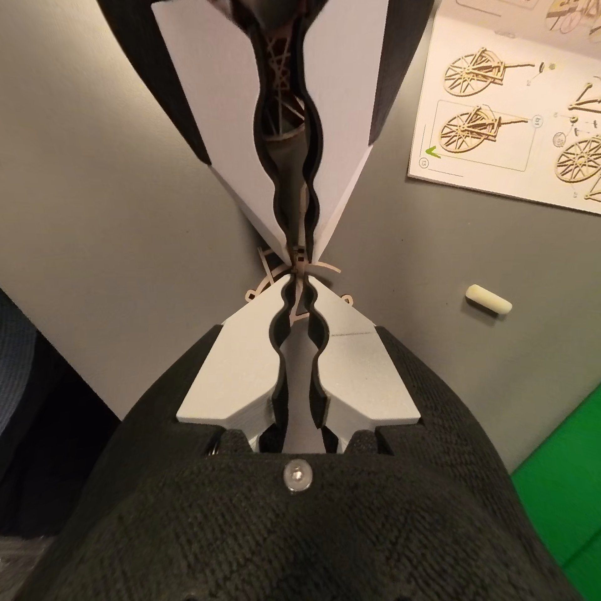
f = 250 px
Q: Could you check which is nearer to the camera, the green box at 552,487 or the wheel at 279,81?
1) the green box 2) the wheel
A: 2
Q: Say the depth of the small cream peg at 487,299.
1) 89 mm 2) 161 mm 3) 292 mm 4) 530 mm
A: 2
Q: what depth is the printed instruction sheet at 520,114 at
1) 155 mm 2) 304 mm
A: 1
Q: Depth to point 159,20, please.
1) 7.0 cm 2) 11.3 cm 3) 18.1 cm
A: 1
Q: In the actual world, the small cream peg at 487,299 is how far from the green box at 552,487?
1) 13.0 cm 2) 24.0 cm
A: 1
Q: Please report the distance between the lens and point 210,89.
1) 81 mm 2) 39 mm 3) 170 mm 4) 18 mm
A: 1
